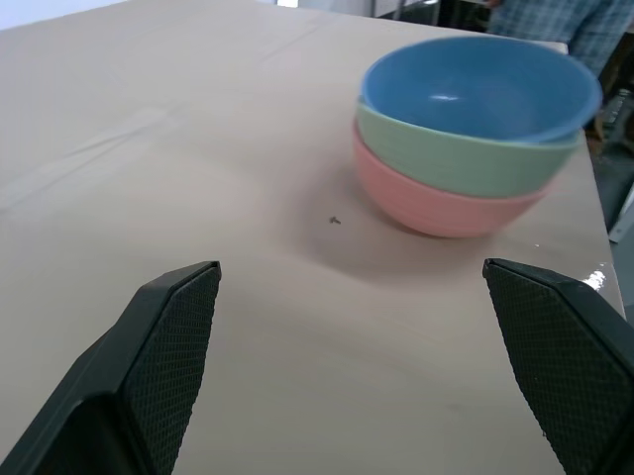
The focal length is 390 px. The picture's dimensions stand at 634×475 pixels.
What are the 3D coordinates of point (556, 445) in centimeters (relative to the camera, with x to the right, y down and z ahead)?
(4.5, 3.9, 7.2)

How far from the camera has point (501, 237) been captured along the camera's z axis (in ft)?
0.90

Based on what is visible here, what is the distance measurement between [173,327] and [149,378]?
0.01 m

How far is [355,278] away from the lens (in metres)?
0.24

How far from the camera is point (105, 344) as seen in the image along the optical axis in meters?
0.06

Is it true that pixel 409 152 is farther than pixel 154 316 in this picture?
Yes

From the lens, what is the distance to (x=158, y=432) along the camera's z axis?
65mm

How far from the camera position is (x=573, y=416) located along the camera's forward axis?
0.221 ft

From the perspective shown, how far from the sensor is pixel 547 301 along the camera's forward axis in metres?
0.08

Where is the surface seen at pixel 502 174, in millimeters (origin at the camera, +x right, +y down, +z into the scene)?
(95, -33, 198)

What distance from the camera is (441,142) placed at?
7.65 inches

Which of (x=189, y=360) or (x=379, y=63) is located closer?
(x=189, y=360)

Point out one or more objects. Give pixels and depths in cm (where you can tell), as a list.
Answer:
- pink bowl (426, 205): 22.3 cm
- blue bowl (475, 89)
- green bowl (447, 155): 19.8 cm

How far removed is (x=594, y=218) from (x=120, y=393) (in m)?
0.34

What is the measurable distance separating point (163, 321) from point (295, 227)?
210mm

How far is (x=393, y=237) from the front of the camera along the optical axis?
0.888ft

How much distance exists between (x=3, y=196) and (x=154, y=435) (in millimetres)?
323

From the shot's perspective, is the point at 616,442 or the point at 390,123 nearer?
the point at 616,442
